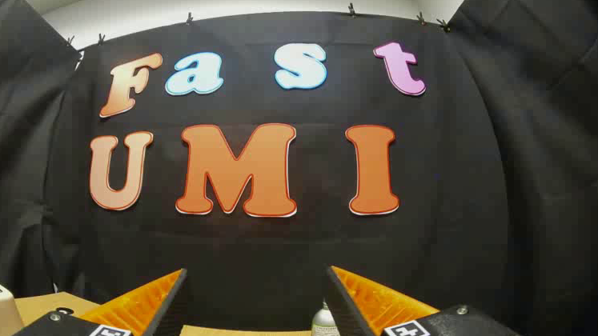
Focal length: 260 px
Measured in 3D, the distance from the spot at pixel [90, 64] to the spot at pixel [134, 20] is 40 cm.
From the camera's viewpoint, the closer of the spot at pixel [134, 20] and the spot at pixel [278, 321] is the spot at pixel [278, 321].
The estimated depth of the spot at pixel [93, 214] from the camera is 73 cm.
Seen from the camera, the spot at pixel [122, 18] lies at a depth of 102 cm.
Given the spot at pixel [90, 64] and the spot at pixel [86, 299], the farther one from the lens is the spot at pixel [90, 64].
